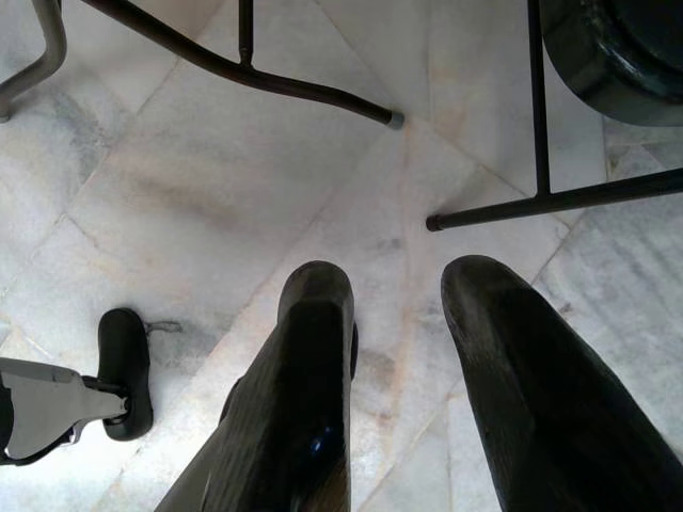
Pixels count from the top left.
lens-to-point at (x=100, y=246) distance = 25.5 inches
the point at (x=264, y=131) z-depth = 25.3 inches
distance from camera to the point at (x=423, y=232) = 24.8 inches
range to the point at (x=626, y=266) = 24.6 inches
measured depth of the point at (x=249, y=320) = 24.9 inches
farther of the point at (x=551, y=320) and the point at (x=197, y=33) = the point at (x=197, y=33)
